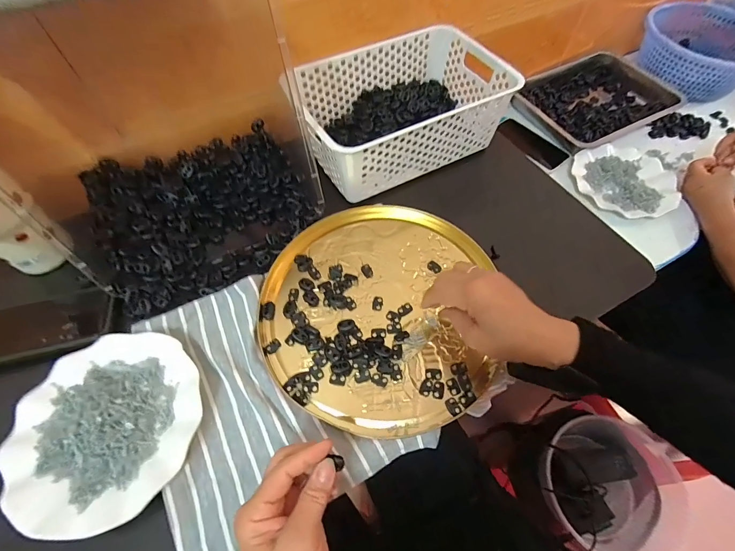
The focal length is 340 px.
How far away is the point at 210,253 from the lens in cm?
46.7

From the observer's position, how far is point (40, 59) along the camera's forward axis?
374 mm

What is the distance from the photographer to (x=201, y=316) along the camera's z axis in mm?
424

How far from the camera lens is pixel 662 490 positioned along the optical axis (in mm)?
681

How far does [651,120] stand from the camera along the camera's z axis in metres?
0.77

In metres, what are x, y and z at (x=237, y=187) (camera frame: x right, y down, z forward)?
(-0.193, -0.130, 0.510)

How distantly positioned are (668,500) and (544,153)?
2.398 feet

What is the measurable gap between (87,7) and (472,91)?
528 mm

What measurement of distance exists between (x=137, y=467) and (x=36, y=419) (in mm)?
123

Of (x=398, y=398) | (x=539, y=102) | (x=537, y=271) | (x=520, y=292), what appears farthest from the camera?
(x=539, y=102)

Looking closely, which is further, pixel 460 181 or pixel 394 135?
pixel 460 181

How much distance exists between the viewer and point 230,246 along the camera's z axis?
1.570 feet

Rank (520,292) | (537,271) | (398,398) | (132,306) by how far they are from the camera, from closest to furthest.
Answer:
(520,292) < (398,398) < (132,306) < (537,271)

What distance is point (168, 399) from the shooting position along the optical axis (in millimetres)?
370

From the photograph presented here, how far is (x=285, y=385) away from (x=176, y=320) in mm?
162

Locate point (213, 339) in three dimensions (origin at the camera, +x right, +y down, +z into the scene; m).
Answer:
(-0.183, 0.076, 0.409)

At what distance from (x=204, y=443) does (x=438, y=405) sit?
246 millimetres

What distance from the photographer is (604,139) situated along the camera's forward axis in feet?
2.36

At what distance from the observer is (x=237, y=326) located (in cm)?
41.7

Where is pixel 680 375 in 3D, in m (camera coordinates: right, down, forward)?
(0.264, 0.084, 0.291)

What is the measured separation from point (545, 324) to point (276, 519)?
0.27 metres

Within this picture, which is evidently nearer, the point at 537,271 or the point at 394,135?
the point at 394,135

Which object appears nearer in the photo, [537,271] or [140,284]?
[140,284]
